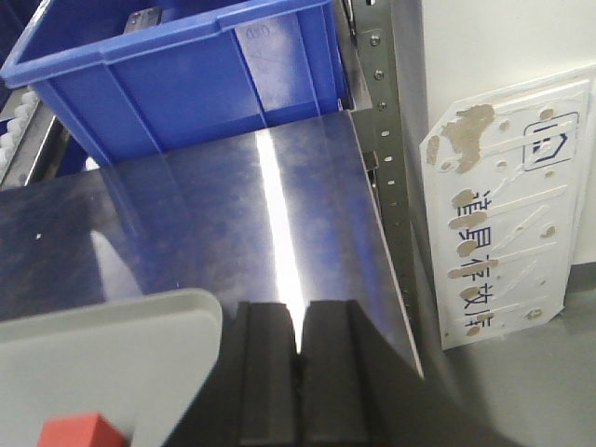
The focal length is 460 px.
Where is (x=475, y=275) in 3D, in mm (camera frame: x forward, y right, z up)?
(1021, 387, -148)

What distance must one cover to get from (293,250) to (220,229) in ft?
0.277

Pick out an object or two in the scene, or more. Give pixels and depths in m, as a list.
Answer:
- white wall sign (503, 206): 0.905 m
- red block (79, 433): 0.266 m

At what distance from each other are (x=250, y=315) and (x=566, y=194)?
96.6 cm

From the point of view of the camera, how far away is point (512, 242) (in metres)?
0.971

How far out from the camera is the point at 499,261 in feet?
3.282

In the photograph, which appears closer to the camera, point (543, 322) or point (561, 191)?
point (561, 191)

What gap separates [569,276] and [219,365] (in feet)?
4.087

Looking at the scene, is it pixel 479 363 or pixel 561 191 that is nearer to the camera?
pixel 561 191

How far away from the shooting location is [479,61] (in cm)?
73.6

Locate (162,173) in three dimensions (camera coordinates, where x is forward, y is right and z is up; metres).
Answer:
(0.539, -0.159, 0.040)

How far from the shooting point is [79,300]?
1.349 feet

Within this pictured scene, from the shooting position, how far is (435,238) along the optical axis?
938mm

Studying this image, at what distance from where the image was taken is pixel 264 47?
1.593ft

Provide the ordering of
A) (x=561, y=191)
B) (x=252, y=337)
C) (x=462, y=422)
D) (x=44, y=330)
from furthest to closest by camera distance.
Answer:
(x=561, y=191) → (x=44, y=330) → (x=252, y=337) → (x=462, y=422)

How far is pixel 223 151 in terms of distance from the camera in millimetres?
541

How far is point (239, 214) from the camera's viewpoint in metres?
0.446

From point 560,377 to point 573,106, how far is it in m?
0.639
